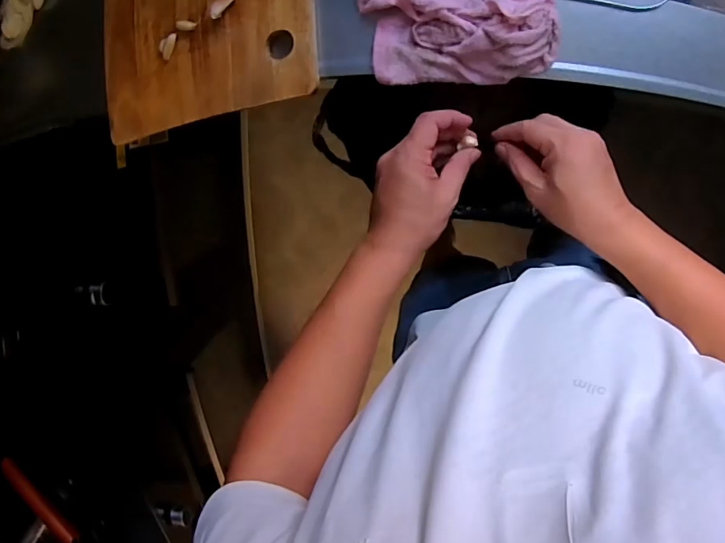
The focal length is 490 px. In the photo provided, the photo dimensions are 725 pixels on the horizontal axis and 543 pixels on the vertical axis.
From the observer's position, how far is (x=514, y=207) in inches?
21.28

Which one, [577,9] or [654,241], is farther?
[577,9]

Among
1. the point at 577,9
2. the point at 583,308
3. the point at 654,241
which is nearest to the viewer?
the point at 583,308

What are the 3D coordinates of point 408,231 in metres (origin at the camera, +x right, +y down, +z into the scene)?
(0.039, -0.034, 0.412)

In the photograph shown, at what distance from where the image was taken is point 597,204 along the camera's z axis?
0.36 meters

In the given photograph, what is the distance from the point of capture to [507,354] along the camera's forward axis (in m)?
0.27

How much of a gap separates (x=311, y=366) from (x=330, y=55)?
29.8 centimetres

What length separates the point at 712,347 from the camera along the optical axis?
1.025ft

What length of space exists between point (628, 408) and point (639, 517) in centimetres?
7.0

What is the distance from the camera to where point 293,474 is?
34.0 cm

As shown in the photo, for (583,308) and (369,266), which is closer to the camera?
(583,308)

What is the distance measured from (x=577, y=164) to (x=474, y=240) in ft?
3.12

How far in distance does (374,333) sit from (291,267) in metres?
1.02

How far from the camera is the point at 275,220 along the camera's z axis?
1352 mm

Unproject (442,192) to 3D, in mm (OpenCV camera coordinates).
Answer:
(68, -69, 420)

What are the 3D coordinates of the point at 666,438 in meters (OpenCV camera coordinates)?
(0.139, 0.077, 0.184)

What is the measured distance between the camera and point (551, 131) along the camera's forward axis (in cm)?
37.1

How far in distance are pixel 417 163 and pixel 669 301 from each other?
24.1cm

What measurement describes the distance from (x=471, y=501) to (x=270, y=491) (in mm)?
178

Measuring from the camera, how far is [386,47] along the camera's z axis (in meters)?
0.43

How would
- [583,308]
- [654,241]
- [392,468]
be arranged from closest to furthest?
[392,468]
[583,308]
[654,241]

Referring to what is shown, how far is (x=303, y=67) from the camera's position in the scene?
44.0cm

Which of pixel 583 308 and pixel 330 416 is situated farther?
pixel 330 416
